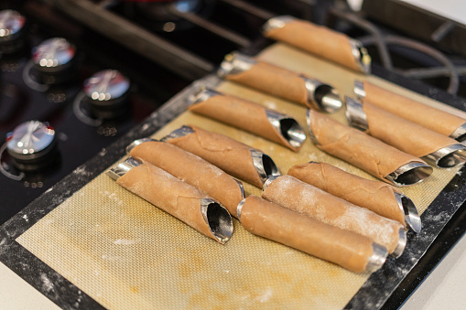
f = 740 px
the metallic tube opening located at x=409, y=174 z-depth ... 24.3 inches
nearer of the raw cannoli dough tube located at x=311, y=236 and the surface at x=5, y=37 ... the raw cannoli dough tube located at x=311, y=236
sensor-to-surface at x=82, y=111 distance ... 29.7 inches
